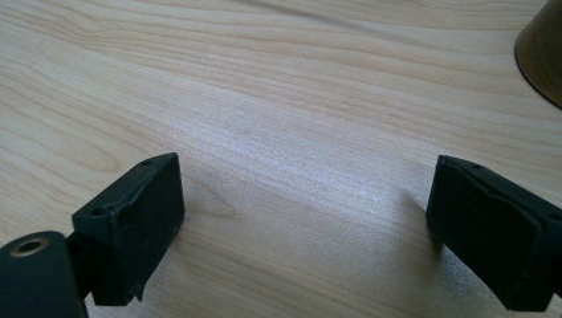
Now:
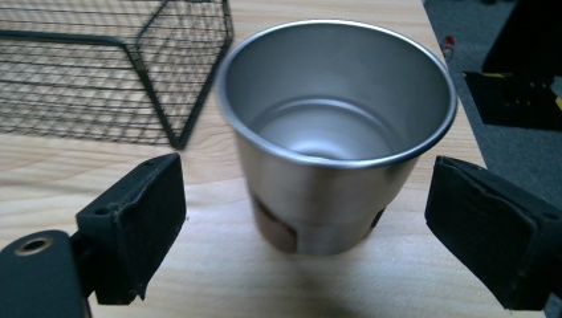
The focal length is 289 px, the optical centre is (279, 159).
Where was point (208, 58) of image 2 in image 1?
out of view
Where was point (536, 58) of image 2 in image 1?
out of view
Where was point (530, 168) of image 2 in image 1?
out of view
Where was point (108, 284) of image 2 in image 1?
on the gripper
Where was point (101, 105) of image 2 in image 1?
out of view
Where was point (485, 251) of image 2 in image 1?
on the gripper
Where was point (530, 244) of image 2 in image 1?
on the gripper
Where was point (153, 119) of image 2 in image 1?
out of view
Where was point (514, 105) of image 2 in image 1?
out of view
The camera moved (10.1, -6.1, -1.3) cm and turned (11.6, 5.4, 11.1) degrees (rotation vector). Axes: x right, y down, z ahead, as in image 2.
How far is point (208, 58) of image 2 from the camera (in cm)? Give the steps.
In image 1: out of view, so can't triangulate
Depth by eye ≈ 25.5 cm
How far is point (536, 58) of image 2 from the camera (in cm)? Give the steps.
In image 1: out of view, so can't triangulate
Depth by eye ≈ 100.1 cm
